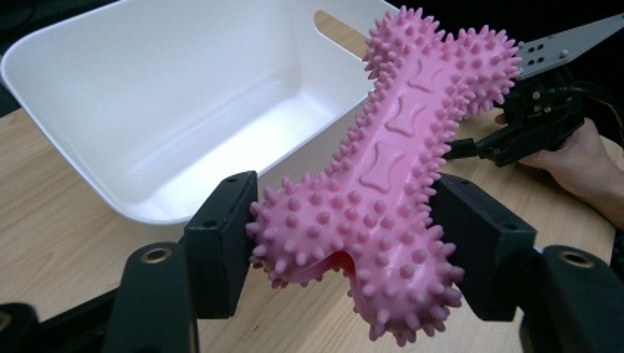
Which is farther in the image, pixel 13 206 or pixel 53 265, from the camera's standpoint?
pixel 13 206

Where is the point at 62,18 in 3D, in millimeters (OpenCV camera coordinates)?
(-1126, -716, 1430)

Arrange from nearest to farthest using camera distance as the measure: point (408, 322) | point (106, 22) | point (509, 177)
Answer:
1. point (408, 322)
2. point (106, 22)
3. point (509, 177)

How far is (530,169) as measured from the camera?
38.5 cm

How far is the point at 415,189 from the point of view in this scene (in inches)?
3.19

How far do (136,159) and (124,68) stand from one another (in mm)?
92

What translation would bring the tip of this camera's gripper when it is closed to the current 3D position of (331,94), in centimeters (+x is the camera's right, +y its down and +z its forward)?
(1.3, -10.4, 26.2)

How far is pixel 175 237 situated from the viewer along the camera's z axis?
155mm

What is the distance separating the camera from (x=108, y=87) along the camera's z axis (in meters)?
0.260

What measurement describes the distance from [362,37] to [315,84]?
166 millimetres

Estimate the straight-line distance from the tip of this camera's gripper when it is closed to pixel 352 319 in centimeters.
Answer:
19.7

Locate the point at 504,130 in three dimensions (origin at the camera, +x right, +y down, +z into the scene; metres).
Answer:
(0.198, -0.048, 0.327)

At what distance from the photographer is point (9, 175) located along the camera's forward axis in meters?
0.306

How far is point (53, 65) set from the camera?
0.721 ft

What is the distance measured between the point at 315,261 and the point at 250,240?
0.020 metres

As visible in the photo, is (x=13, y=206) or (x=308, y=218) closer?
(x=308, y=218)

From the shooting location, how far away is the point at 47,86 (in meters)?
0.221

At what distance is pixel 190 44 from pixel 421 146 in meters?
0.278

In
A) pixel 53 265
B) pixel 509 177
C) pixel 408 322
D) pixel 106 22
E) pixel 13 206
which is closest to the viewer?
pixel 408 322

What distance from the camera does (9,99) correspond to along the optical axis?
115.5 centimetres

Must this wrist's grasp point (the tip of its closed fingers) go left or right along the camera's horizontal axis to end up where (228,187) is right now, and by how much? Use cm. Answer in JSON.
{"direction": "left", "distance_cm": 3.3}

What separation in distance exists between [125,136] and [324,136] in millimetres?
210

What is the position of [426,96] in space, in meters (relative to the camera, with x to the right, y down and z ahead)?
(0.033, -0.023, 0.091)

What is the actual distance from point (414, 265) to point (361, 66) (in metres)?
0.284

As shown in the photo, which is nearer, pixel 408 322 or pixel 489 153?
pixel 408 322

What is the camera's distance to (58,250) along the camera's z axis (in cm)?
27.3

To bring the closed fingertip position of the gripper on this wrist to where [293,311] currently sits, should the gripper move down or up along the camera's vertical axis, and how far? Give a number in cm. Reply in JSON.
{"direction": "down", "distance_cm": 10.6}
